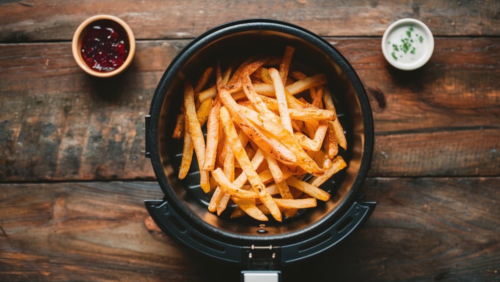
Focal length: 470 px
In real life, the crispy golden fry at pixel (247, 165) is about 12 centimetres long.
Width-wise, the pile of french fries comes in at 17 centimetres.
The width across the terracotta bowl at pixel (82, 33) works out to 7 centimetres.
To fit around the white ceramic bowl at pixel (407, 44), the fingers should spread 6 centimetres.
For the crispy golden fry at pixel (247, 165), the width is 1 centimetre.
